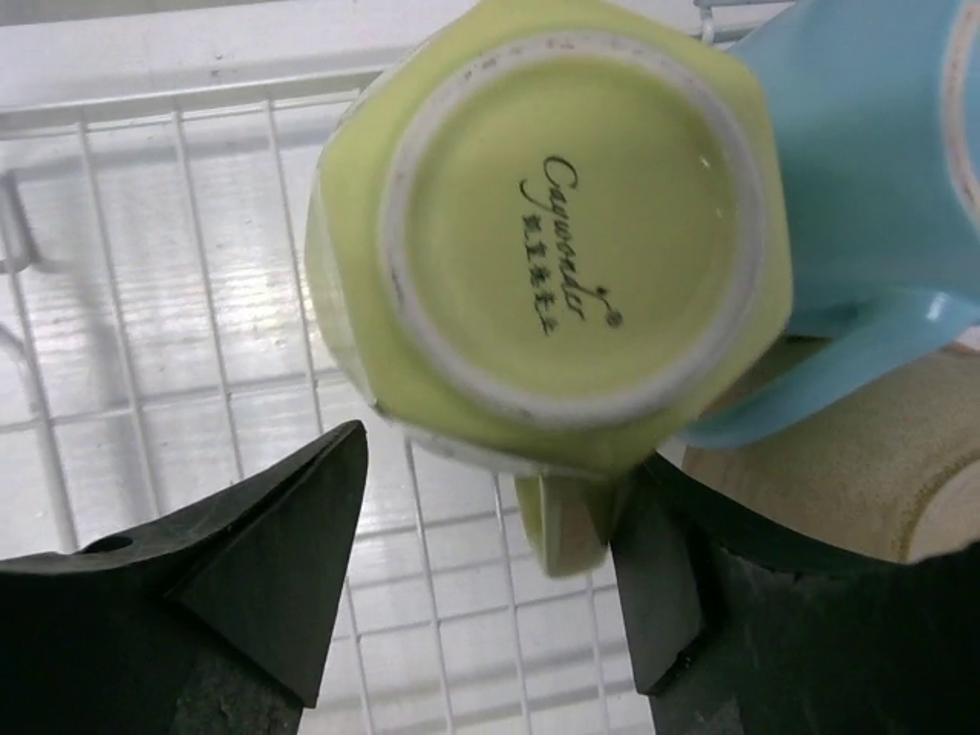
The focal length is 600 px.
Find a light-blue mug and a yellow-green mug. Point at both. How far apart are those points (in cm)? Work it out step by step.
Light-blue mug: at (868, 80), depth ≈ 9.3 cm
Yellow-green mug: at (548, 251), depth ≈ 7.3 cm
Offset in the image plane ≈ 6.1 cm
Depth offset = 9.3 - 7.3 = 2.0 cm
Distance = sqrt(offset in the image plane^2 + depth offset^2) = sqrt(6.1^2 + 2.0^2) = 6.4 cm
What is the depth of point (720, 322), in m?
0.074
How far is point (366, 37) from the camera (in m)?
0.211
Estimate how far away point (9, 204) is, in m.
0.203
